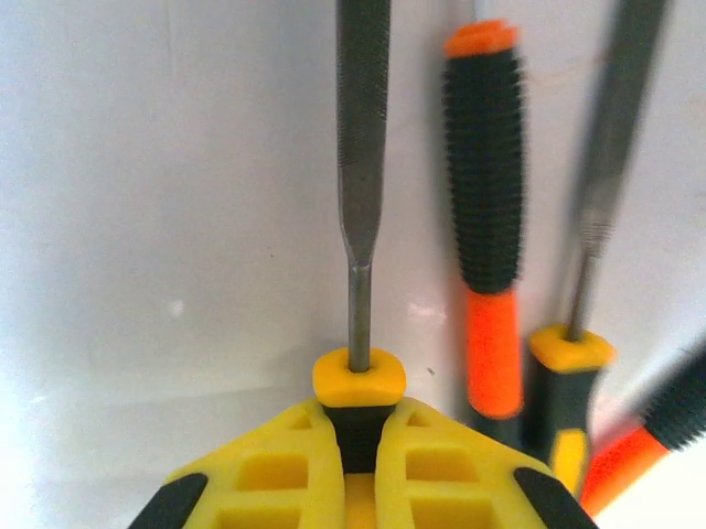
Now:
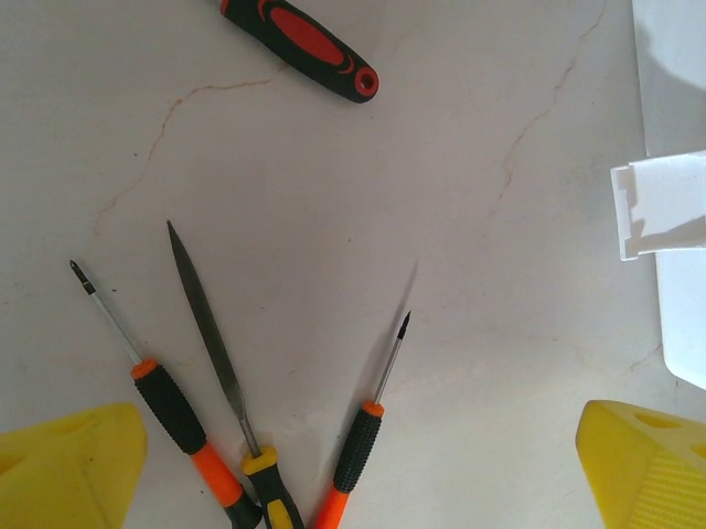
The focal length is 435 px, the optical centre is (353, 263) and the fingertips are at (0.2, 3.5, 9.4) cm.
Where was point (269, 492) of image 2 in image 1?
[572, 412]
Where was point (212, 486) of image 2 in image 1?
[475, 368]
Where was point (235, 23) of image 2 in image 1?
out of view
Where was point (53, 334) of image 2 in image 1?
out of view
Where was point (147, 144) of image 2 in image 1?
out of view
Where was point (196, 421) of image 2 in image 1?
[517, 225]
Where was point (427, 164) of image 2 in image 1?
out of view
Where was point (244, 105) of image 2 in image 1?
out of view
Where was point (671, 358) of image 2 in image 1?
out of view
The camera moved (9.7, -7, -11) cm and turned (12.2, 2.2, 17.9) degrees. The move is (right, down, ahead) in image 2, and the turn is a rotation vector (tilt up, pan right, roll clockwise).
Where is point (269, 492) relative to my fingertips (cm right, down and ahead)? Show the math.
Same point in image 1: (572, 412)
Lens distortion: small
Corrected for the turn = (572, 412) rotated by (-12.2, -2.2, -17.9) degrees = (621, 439)
Shift in x = 621 - 269 = 352 px
Pixels from centre = 621 - 353 = 268 px
Depth = (focal length * move right - pixels from centre * move ahead) / shift = (435 * 9.7 - 268 * (-11)) / 352 = (4219.5 - (-2948)) / 352 = 7167.5 / 352 = 20.4 cm
Right of the camera = (x - centre x) * depth / focal length = (269 - 353) * 20.4 / 435 = -3.9 cm
Down from the camera = (y - centre y) * depth / focal length = (492 - 263) * 20.4 / 435 = 10.7 cm
Offset = (right, down, depth) - fingertips = (-3.9, 10.7, 20.4) - (0.2, 3.5, 9.4) = (-4.1, 7.2, 11.0) cm
Between the fingers? no
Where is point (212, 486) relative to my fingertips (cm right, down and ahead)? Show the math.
Same point in image 1: (475, 368)
Lens distortion: small
Corrected for the turn = (475, 368) rotated by (-12.2, -2.2, -17.9) degrees = (508, 425)
Shift in x = 508 - 212 = 296 px
Pixels from centre = 508 - 353 = 155 px
Depth = (focal length * move right - pixels from centre * move ahead) / shift = (435 * 9.7 - 155 * (-11)) / 296 = (4219.5 - (-1705)) / 296 = 5924.5 / 296 = 20.0 cm
Right of the camera ≈ -6.6 cm
Down from the camera ≈ 10.4 cm
Offset = (right, down, depth) - fingertips = (-6.6, 10.4, 20.0) - (0.2, 3.5, 9.4) = (-6.8, 6.9, 10.6) cm
Between the fingers? no
